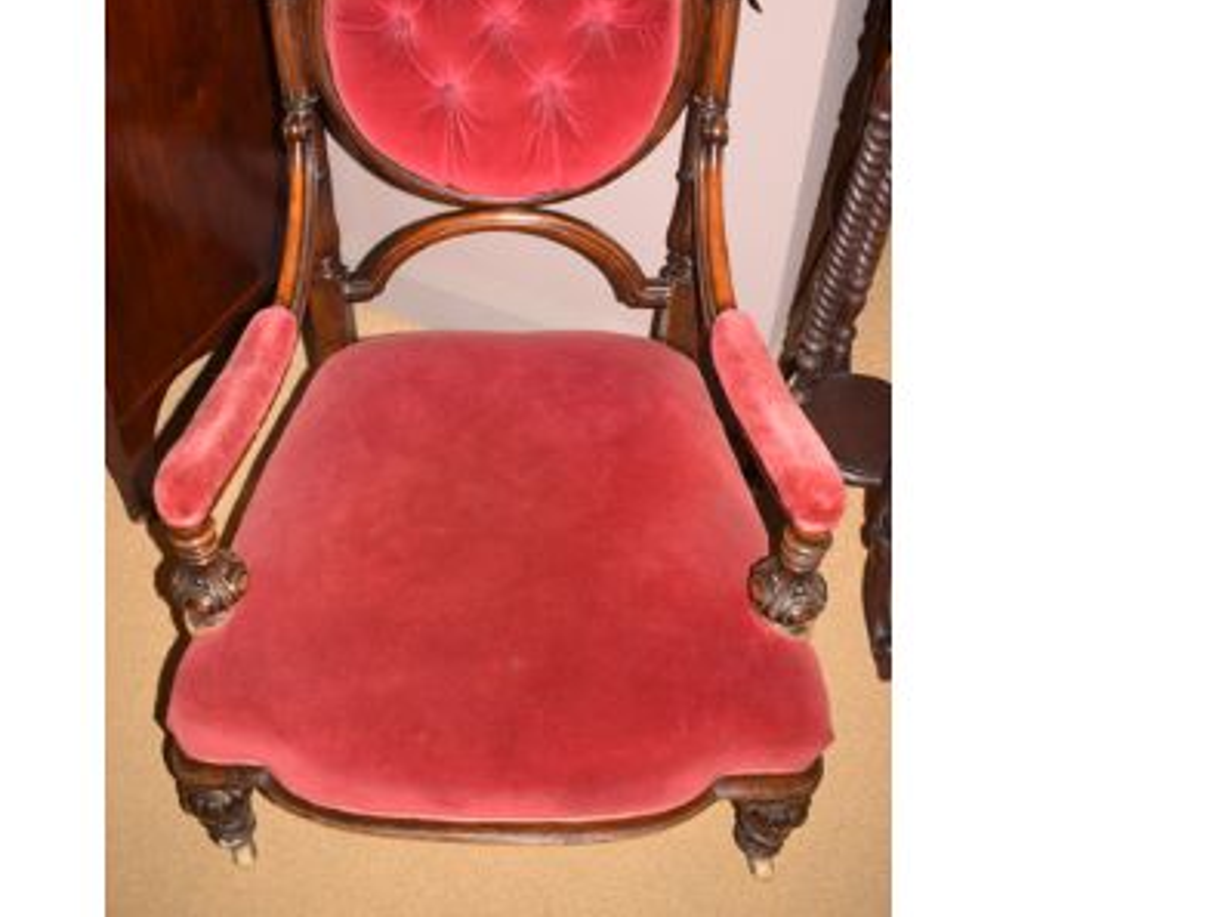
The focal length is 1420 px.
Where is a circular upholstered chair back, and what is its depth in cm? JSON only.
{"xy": [501, 13], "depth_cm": 148.9}
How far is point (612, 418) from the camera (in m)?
1.517
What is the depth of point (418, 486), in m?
1.450
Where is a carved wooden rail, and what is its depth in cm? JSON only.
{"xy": [523, 223], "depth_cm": 160.0}
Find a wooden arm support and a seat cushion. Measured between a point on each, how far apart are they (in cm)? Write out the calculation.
Wooden arm support: pixel (260, 344), depth ≈ 140.9 cm
Seat cushion: pixel (501, 594), depth ≈ 135.5 cm
Gap in the image plane ≈ 33.7 cm
Depth gap = 140.9 − 135.5 = 5.4 cm
Total distance = √(gap in the image plane² + depth gap²) = √(33.7² + 5.4²) = 34.1 cm
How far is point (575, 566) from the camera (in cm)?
137.5
